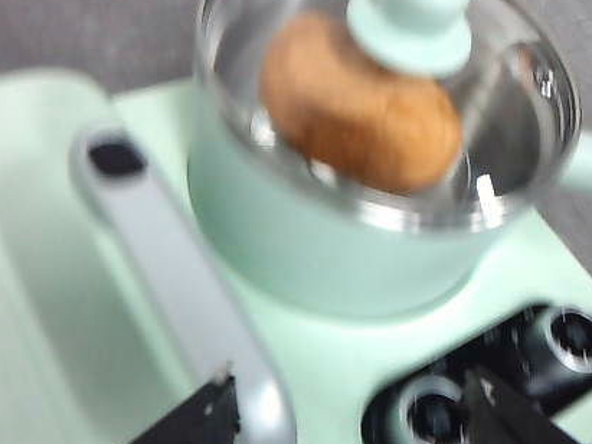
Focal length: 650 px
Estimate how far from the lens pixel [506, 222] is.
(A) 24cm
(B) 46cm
A
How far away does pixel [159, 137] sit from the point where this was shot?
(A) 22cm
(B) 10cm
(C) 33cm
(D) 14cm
C
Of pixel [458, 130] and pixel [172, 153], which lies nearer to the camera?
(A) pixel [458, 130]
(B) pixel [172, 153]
A
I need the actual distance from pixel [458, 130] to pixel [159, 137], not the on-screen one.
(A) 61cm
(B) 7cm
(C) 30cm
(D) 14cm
D
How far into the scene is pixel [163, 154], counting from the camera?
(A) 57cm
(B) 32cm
B
